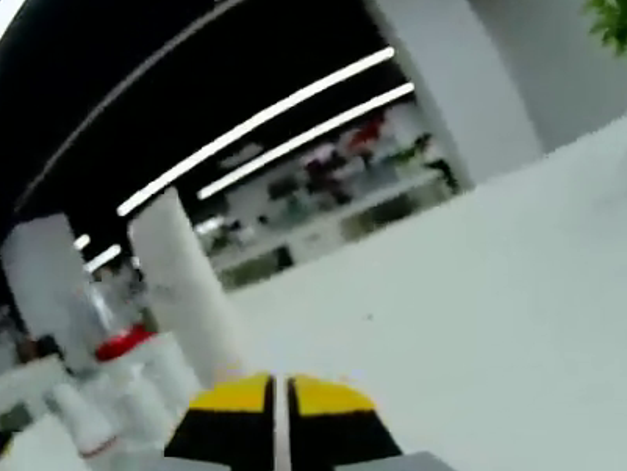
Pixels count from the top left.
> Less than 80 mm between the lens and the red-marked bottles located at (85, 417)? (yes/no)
No
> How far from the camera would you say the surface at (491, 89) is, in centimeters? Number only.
214.5
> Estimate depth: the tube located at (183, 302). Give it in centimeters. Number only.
15.6
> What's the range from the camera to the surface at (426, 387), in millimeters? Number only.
219
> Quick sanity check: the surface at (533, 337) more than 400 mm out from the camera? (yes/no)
No
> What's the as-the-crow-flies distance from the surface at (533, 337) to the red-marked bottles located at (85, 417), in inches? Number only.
11.8
